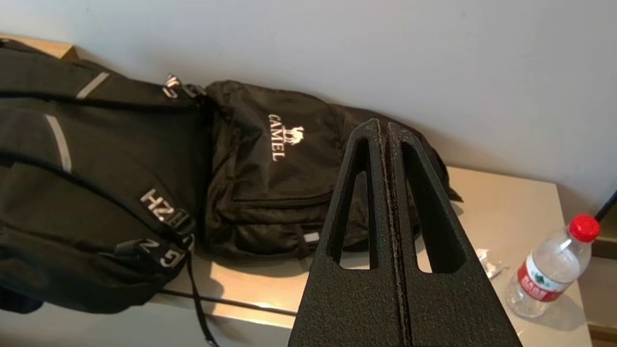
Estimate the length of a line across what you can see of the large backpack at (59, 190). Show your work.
True span: about 31.0 cm
Opposite edges: (59, 304), (61, 61)
Apparent span = sqrt((61 - 59)^2 + (304 - 61)^2) = 243 px
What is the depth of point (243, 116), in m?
0.695
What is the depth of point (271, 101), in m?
0.716
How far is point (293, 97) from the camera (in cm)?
73.3
